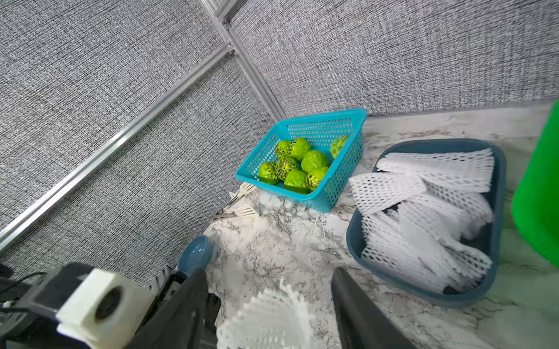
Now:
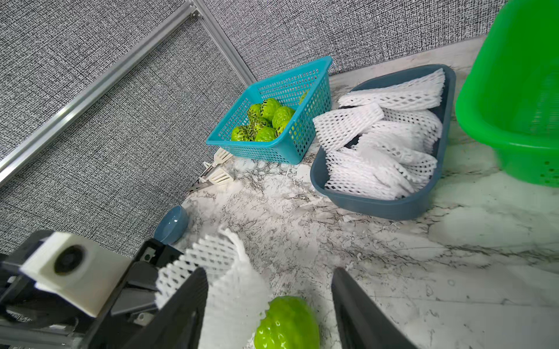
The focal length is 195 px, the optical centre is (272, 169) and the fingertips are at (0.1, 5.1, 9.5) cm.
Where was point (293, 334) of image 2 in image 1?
out of view
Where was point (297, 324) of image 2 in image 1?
out of view
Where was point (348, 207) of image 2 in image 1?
[386, 279]
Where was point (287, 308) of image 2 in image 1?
out of view
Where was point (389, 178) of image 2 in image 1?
[437, 267]
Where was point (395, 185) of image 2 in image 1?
[443, 277]
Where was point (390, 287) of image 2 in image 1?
out of view
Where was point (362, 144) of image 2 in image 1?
[404, 219]
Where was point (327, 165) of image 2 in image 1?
[364, 229]
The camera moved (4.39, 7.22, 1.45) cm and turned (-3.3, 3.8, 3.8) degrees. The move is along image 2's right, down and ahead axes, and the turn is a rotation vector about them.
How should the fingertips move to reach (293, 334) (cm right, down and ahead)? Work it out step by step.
Same point in image 1: out of view, so can't triangulate
Depth by eye ≈ 20.8 cm
Right of the camera ≈ 2.3 cm
Down from the camera ≈ 16.4 cm
Offset = (right, down, depth) − fingertips = (2.3, 16.4, 20.8) − (0.1, 5.1, 9.5) = (2.2, 11.3, 11.3) cm
Would closing now pinch that exact spot? no
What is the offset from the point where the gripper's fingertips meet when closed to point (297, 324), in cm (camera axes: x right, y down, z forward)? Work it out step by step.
Same point in image 1: out of view, so can't triangulate
Depth by eye ≈ 21.6 cm
Right of the camera ≈ 2.7 cm
Down from the camera ≈ 16.0 cm
Offset = (right, down, depth) − fingertips = (2.7, 16.0, 21.6) − (0.1, 5.1, 9.5) = (2.6, 10.9, 12.1) cm
Would closing now pinch that exact spot? no
